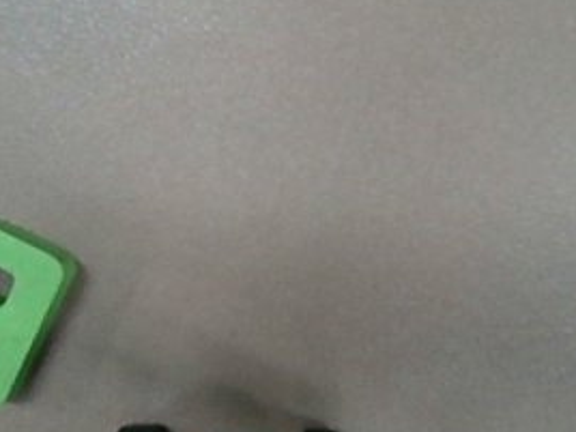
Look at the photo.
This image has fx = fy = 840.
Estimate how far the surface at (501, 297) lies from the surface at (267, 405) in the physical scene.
4.8 cm
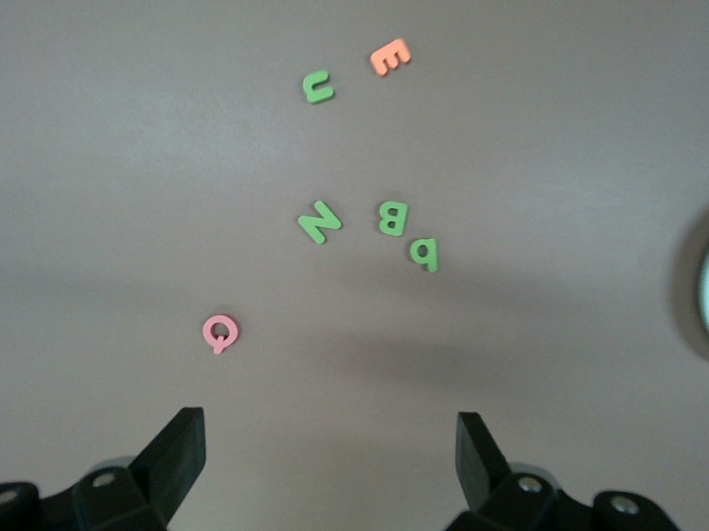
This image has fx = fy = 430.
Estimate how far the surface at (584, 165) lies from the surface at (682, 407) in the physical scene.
28.5 cm
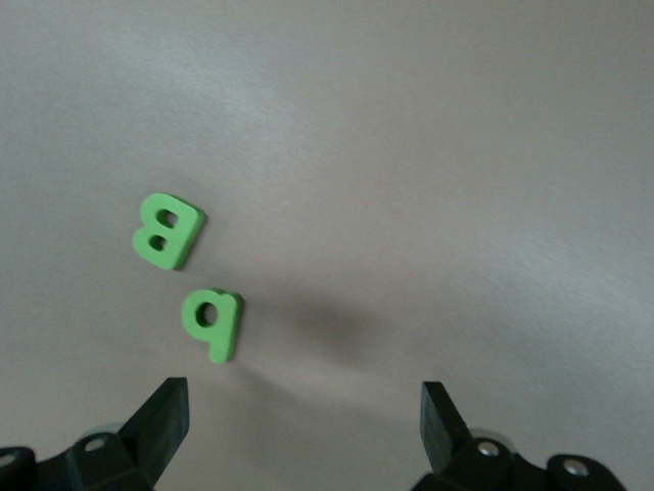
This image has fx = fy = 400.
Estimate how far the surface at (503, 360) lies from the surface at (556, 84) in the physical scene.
12.6 cm
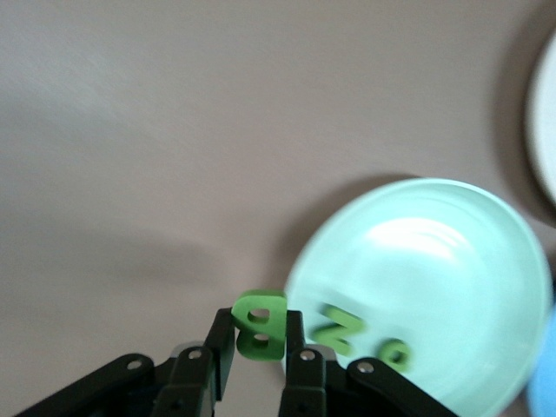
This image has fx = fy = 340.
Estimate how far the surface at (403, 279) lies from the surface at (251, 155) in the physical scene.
14.3 cm
